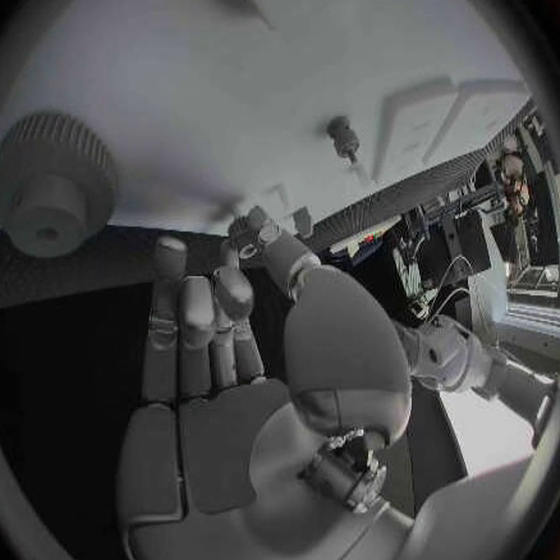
<question>Roughly how far is the surface at (339, 173) from the surface at (298, 106) in the actual scene? Report lengths in millimeters.</question>
<answer>83 mm.</answer>
<question>In three-dimensional space, how far apart are the surface at (205, 243) and the surface at (171, 183)? Report lengths in millimeters.</question>
<answer>105 mm.</answer>
<question>What's the depth to the surface at (205, 243)? Report lengths in millimeters.</question>
<answer>177 mm.</answer>
<question>The surface at (298, 106) is it farther from camera than the surface at (339, 173)?</question>
<answer>No.</answer>
<question>the surface at (171, 183) further from lens than the surface at (343, 255)</question>
<answer>No.</answer>
